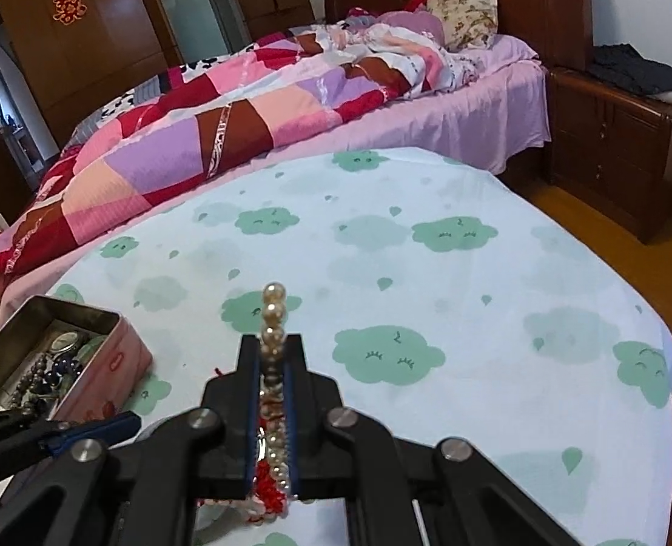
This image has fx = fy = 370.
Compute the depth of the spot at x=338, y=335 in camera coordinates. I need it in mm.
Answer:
Around 248 millimeters.
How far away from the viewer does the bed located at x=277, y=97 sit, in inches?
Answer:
36.7 inches or so.
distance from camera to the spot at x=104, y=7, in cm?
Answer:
Somewhere near 201.5 centimeters.
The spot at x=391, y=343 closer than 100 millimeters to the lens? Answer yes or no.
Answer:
No
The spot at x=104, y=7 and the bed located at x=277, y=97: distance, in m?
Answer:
I get 2.608 meters.
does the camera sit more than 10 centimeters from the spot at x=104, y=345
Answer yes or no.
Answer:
Yes
